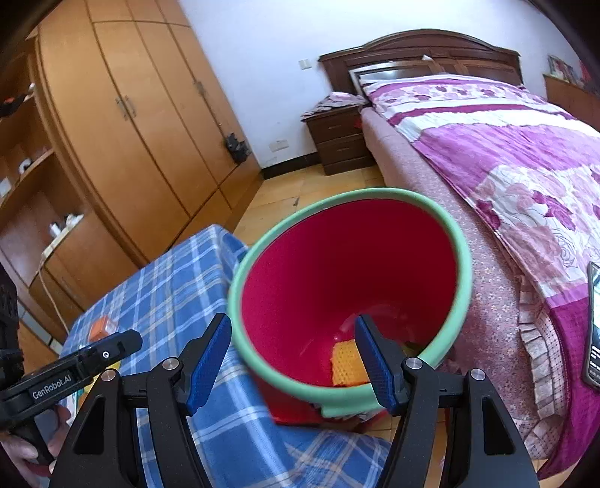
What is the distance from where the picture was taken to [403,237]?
267 mm

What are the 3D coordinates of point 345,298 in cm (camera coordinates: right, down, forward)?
(8.7, 7.1, 39.1)

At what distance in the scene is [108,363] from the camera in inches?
4.59

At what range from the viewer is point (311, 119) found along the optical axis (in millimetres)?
1497

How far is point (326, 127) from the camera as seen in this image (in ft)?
5.017

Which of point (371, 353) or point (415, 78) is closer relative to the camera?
point (371, 353)

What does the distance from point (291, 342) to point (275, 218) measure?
133.8 cm

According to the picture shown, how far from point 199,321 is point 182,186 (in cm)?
115.0

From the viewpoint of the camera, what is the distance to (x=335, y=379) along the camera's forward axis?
0.316m

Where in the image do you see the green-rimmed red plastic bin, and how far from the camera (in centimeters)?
[463,262], 15.0 centimeters

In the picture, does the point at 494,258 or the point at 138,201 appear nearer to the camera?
the point at 494,258

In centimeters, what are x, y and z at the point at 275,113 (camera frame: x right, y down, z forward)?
(-17.4, -128.9, 179.5)

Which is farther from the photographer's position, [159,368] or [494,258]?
[494,258]

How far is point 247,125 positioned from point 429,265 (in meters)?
2.158

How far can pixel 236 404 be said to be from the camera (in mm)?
170

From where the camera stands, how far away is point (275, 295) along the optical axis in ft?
0.996

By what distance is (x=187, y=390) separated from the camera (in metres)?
0.063

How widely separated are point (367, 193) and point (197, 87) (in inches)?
71.02

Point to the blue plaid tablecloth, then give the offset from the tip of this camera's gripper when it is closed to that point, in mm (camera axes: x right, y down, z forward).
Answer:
[168,285], offset (-223, 13, 236)
